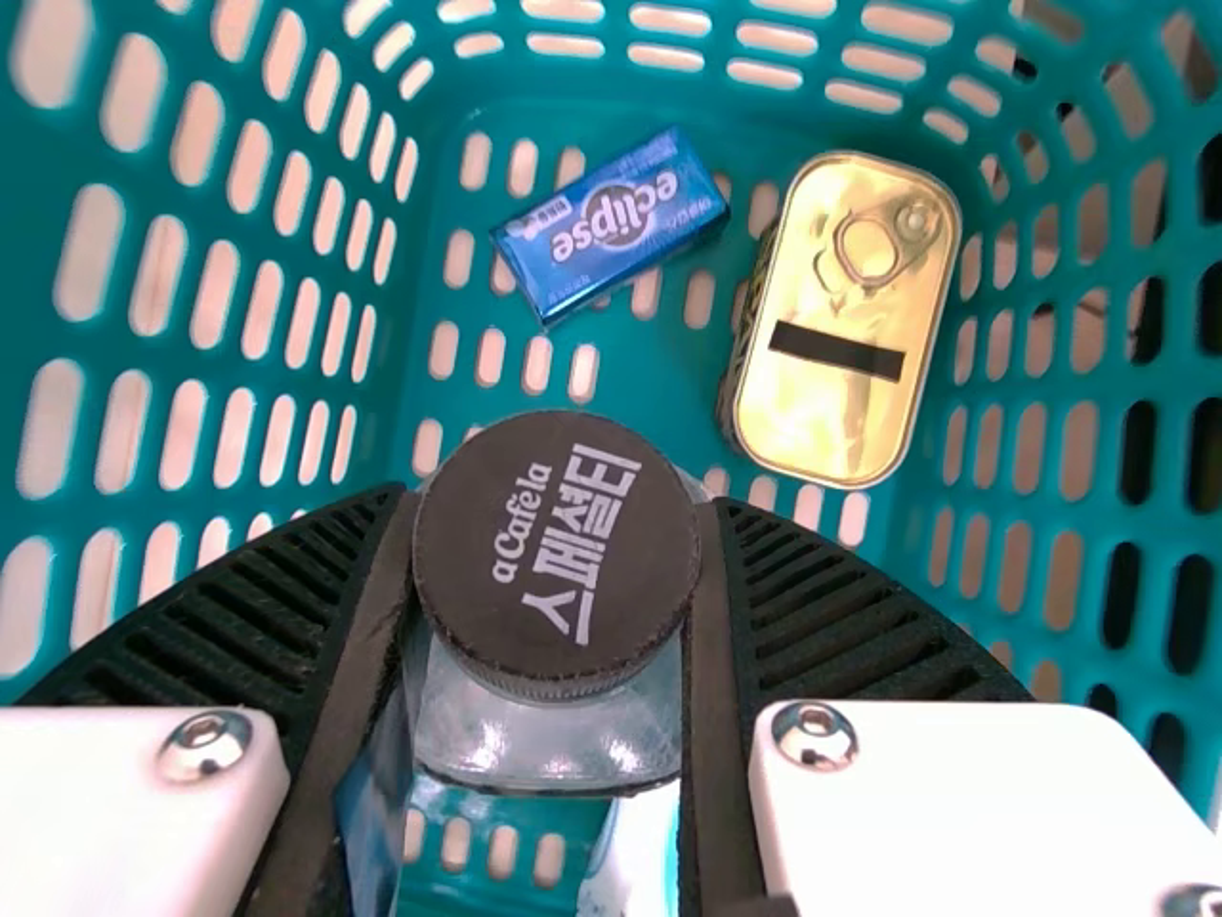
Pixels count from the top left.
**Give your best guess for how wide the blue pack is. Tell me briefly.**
Edge to edge, the blue pack spans 3.8 centimeters.

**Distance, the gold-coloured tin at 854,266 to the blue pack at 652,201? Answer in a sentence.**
From the gold-coloured tin at 854,266 to the blue pack at 652,201 it is 7.2 centimeters.

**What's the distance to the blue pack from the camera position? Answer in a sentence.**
The distance between the lens and the blue pack is 25.5 centimeters.

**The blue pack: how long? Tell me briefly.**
Tip to tip, the blue pack measures about 7.5 centimeters.

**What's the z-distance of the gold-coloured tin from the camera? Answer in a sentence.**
The distance from the camera to the gold-coloured tin comes out to 23.1 centimeters.

